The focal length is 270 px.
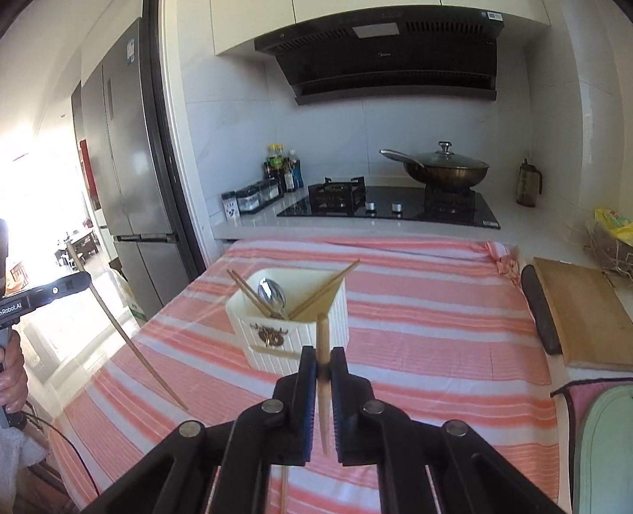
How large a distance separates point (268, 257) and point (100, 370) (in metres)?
0.562

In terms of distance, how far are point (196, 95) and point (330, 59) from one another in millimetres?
540

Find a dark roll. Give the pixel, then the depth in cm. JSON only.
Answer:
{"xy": [540, 308], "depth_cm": 36.4}

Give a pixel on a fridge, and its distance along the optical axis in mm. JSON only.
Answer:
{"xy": [121, 155], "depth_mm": 966}

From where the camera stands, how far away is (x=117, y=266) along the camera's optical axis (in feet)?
5.459

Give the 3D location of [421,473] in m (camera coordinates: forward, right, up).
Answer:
(0.040, 0.023, -0.046)

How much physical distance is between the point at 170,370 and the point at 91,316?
365.4 centimetres

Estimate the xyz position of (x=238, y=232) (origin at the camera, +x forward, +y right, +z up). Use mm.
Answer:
(947, -283, 92)

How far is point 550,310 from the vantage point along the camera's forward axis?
0.330m

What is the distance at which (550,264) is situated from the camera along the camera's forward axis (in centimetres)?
42.8

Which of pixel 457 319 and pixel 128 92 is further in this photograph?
pixel 128 92

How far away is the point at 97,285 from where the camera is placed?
10.834ft

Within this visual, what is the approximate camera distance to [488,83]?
2.399ft

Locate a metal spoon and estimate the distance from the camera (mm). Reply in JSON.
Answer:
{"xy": [272, 293], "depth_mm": 457}

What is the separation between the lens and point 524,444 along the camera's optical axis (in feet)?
0.652

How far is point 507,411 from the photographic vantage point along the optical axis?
255 mm

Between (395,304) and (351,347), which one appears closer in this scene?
(351,347)

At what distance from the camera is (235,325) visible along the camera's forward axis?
1.226 ft

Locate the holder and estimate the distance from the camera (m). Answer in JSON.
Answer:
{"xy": [278, 334], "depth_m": 0.346}

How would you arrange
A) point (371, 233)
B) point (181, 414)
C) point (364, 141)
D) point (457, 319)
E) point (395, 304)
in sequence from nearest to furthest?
point (181, 414), point (457, 319), point (395, 304), point (371, 233), point (364, 141)

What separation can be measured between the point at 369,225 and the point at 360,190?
34.1 cm

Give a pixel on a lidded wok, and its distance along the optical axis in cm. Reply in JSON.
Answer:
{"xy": [439, 166], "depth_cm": 72.9}

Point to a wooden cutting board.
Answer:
(588, 317)
